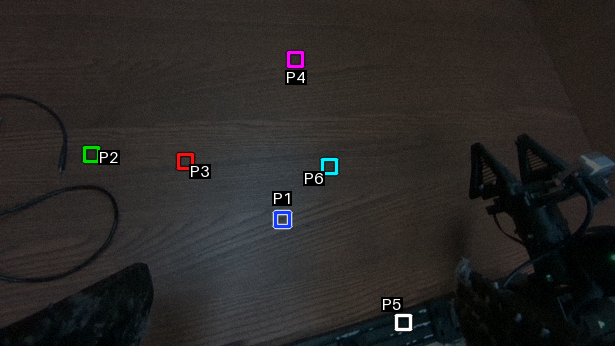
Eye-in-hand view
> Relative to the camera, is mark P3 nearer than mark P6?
yes
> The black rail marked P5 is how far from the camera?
51 cm
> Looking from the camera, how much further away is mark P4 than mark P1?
10 cm
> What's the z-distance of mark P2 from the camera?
46 cm
